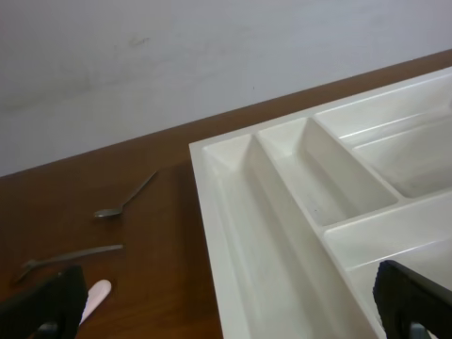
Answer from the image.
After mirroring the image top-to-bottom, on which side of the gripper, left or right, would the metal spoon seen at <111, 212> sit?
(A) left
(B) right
A
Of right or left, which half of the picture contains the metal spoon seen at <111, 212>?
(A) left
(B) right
A
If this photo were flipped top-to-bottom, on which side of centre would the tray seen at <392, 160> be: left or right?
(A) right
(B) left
A
